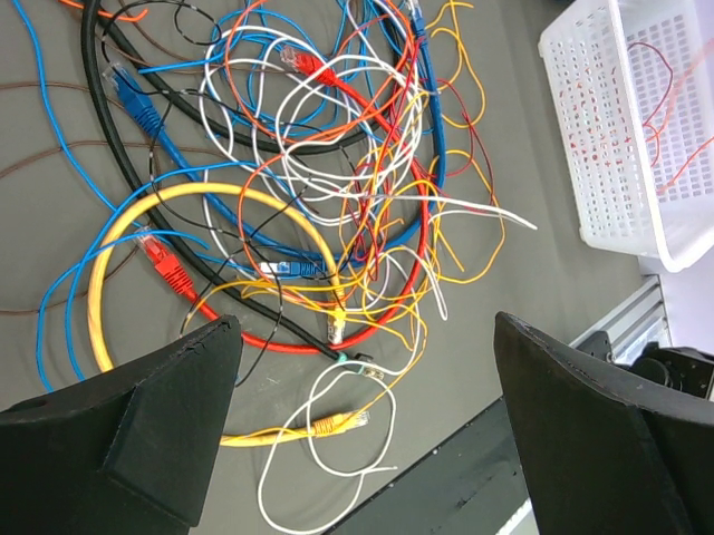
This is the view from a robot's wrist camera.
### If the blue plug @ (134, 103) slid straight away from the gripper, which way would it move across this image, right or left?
left

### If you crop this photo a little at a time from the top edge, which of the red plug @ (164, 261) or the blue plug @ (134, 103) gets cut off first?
the blue plug

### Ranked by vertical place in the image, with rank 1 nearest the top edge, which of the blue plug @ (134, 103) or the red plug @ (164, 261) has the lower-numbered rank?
the blue plug

